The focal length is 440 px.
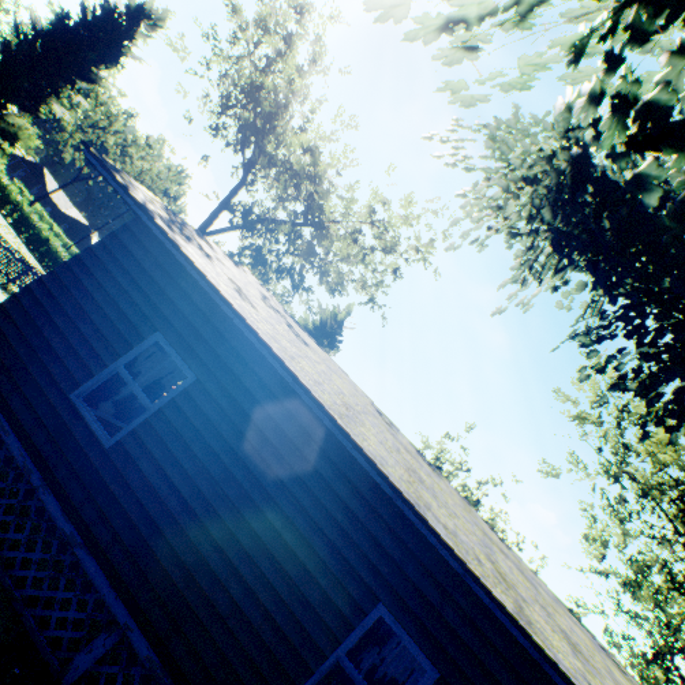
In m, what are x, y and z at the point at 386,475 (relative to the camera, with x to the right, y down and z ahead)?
(0.48, 1.50, 5.02)

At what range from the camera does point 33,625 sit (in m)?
5.28

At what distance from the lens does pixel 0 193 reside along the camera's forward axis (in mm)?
35414

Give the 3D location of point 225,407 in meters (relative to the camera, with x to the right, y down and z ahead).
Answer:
(-1.77, 0.97, 6.43)

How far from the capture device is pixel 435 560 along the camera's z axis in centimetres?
601

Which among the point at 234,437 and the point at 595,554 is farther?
the point at 595,554

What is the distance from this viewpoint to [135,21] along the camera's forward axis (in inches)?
1309

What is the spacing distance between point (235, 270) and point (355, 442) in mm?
5913

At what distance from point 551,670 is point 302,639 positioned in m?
2.78

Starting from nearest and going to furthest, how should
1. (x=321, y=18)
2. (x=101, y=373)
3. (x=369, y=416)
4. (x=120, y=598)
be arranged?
1. (x=120, y=598)
2. (x=101, y=373)
3. (x=369, y=416)
4. (x=321, y=18)

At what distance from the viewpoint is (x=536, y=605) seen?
6764mm

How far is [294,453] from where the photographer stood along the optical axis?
20.7 feet

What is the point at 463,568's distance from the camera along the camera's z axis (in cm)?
486

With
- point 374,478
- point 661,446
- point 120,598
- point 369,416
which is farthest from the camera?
point 661,446

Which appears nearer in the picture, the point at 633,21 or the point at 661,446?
the point at 633,21

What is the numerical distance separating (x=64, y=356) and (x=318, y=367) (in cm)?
415

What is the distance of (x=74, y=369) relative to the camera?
6.39 m

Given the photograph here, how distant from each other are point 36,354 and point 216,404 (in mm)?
2950

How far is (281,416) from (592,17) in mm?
6830

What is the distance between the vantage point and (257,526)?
5909mm

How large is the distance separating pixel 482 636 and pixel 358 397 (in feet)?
15.9

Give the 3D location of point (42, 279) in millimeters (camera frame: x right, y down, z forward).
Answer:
(-4993, -1056, 6859)

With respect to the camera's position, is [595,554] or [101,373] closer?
[101,373]
